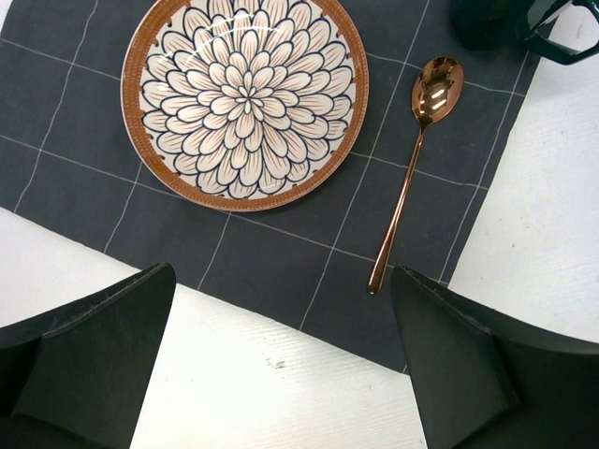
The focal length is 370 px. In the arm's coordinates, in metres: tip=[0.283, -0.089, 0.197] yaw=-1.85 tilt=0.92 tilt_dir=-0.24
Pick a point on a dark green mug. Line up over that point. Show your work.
Dark green mug: pixel (485, 23)
Where the gripper would land: (300, 257)
Error right in the image: about 0.142 m
Error up in the image: about 0.178 m
Image right, in the arm's axes = (cos(yaw), sin(yaw)) = (cos(-1.85), sin(-1.85)) = (-0.276, -0.961)
Image up, in the arm's axes = (-sin(yaw), cos(yaw)) = (0.961, -0.276)
Move = error right * image right + error up * image up = 0.142 * (-0.276, -0.961) + 0.178 * (0.961, -0.276) = (0.132, -0.186) m
New position = tip + move = (0.283, -0.089) + (0.132, -0.186) = (0.415, -0.275) m
Length of the move = sqrt(0.132^2 + (-0.186)^2) = 0.228 m
Already lined up (within 0.02 m)? 0.228 >= 0.02, so no
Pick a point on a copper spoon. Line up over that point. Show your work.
Copper spoon: pixel (440, 83)
Where the gripper would land: (300, 257)
Error right in the image: about 0.116 m
Error up in the image: about 0.144 m
Image right, in the arm's axes = (cos(yaw), sin(yaw)) = (cos(-1.85), sin(-1.85)) = (-0.276, -0.961)
Image up, in the arm's axes = (-sin(yaw), cos(yaw)) = (0.961, -0.276)
Move = error right * image right + error up * image up = 0.116 * (-0.276, -0.961) + 0.144 * (0.961, -0.276) = (0.106, -0.151) m
New position = tip + move = (0.283, -0.089) + (0.106, -0.151) = (0.389, -0.240) m
Length of the move = sqrt(0.106^2 + (-0.151)^2) = 0.184 m
Already lined up (within 0.02 m)? 0.184 >= 0.02, so no
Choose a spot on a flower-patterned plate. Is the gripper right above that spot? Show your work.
Flower-patterned plate: pixel (244, 93)
Where the gripper would land: (300, 257)
Error right in the image: about -0.049 m
Error up in the image: about 0.145 m
Image right, in the arm's axes = (cos(yaw), sin(yaw)) = (cos(-1.85), sin(-1.85)) = (-0.276, -0.961)
Image up, in the arm's axes = (-sin(yaw), cos(yaw)) = (0.961, -0.276)
Move = error right * image right + error up * image up = -0.049 * (-0.276, -0.961) + 0.145 * (0.961, -0.276) = (0.153, 0.007) m
New position = tip + move = (0.283, -0.089) + (0.153, 0.007) = (0.436, -0.082) m
Length of the move = sqrt(0.153^2 + 0.007^2) = 0.153 m
Lined up (within 0.02 m)? 0.153 >= 0.02, so no
